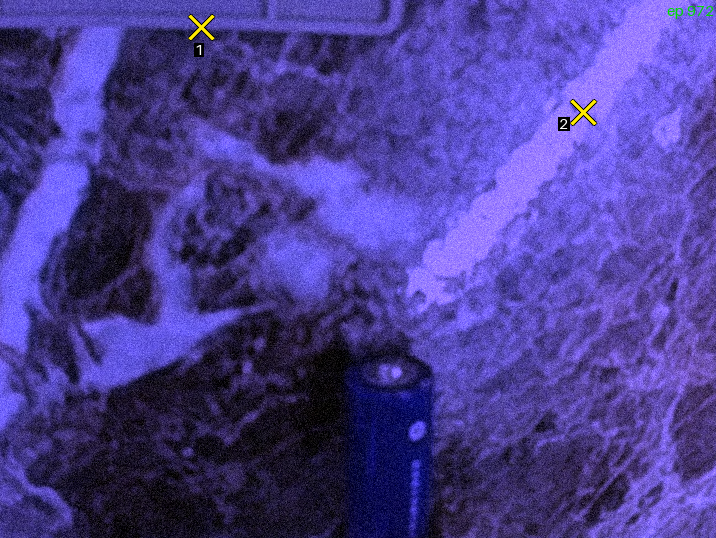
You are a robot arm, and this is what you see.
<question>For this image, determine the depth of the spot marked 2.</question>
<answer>Roughly 86 millimetres</answer>
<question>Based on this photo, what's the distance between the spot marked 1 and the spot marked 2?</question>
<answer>Roughly 45 millimetres</answer>
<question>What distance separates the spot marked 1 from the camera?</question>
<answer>Roughly 72 millimetres</answer>
